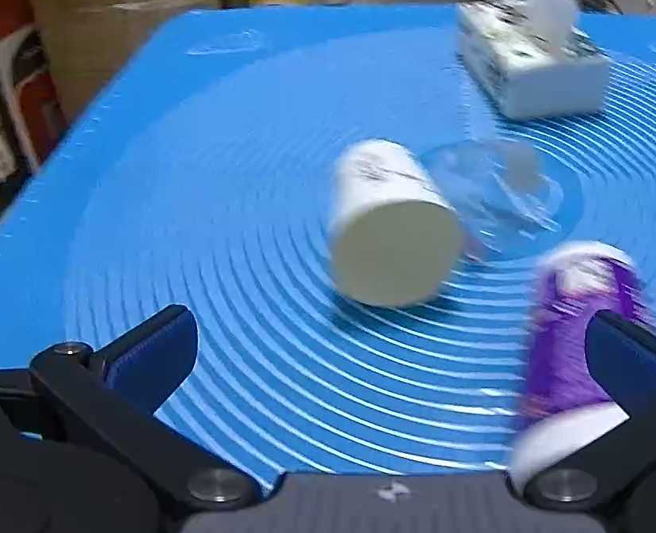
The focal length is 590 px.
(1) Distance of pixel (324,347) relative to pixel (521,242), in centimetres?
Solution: 13.4 centimetres.
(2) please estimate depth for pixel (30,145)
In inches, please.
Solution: 45.7 inches.
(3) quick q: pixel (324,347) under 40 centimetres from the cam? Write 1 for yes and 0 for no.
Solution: 1
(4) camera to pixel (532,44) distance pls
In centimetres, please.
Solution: 40.8 centimetres.
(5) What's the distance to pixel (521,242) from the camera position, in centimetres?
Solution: 33.8 centimetres.
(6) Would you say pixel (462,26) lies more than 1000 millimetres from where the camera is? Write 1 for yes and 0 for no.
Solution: 0
